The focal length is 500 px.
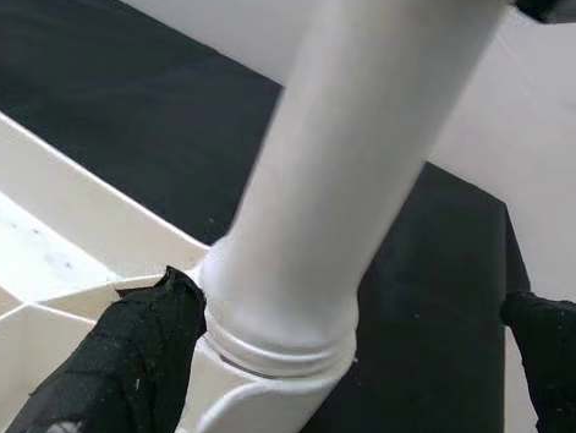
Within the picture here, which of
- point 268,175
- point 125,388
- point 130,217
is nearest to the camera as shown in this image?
point 125,388

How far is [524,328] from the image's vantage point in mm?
94

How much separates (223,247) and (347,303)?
0.158 feet

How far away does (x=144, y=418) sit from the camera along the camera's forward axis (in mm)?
74

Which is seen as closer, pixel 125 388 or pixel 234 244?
pixel 125 388

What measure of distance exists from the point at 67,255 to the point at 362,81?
204 mm

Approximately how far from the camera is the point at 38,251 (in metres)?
0.27

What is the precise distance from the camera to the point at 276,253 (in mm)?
156

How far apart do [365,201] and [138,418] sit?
0.09 metres

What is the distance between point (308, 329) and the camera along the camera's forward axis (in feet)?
0.56

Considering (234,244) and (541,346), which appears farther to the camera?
(234,244)

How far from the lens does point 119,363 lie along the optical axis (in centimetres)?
6.8

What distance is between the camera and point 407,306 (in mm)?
328

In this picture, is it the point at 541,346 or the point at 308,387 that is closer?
the point at 541,346

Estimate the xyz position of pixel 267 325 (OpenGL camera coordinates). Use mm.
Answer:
(-7, -37, -168)

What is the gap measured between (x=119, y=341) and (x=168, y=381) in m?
0.02

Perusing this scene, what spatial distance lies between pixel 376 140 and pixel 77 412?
0.10m

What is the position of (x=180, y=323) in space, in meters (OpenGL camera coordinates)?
(-0.020, -0.020, -0.092)

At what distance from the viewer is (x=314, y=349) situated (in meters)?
0.17

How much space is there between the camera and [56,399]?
0.06 m

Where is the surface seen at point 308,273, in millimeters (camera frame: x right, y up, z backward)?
(7, -18, -158)

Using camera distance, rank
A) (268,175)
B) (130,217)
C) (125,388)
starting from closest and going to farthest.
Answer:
(125,388) < (268,175) < (130,217)

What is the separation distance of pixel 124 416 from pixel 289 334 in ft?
0.34
